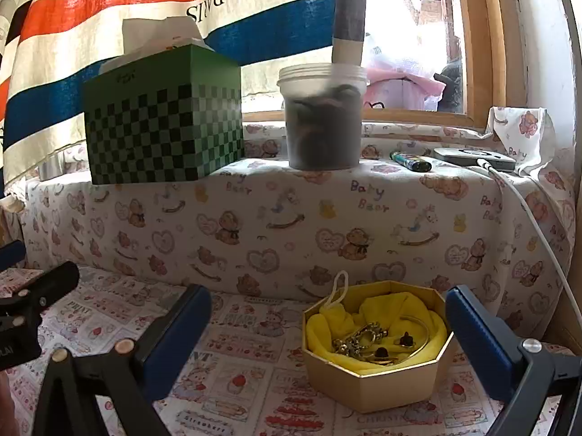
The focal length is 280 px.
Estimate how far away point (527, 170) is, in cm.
25.0
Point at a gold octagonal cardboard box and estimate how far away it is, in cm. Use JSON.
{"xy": [367, 393], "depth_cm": 14.4}
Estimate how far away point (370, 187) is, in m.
0.248
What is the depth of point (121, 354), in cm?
5.4
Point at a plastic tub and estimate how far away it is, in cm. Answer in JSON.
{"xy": [322, 94], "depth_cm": 24.6}
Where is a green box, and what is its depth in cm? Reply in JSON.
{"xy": [164, 114], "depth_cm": 21.9}
